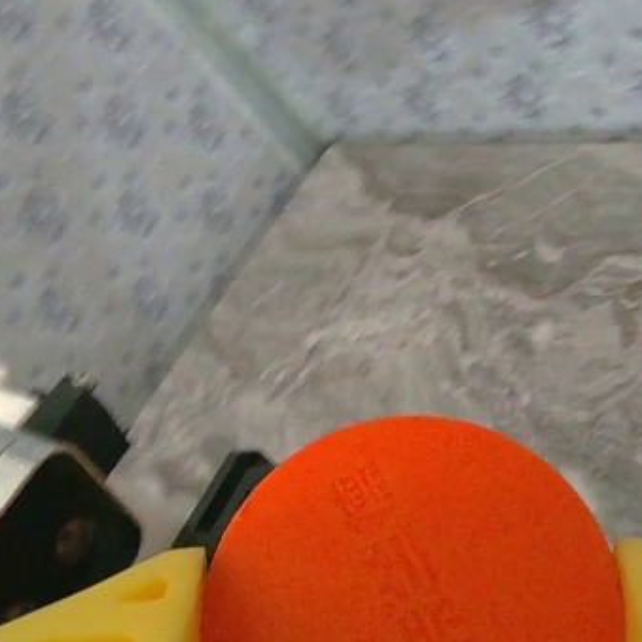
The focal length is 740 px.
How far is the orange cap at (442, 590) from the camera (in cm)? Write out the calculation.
Physical span ≈ 4.4 cm
Endpoints: (205, 590), (620, 590)
Span in pixels = 620 − 205 = 415 px
Depth = focal length × physical span ÷ span in pixels = 740 × 4.4 ÷ 415 = 7.8 cm
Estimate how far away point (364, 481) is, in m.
0.08
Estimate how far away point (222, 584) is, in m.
0.08
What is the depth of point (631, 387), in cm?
41.4
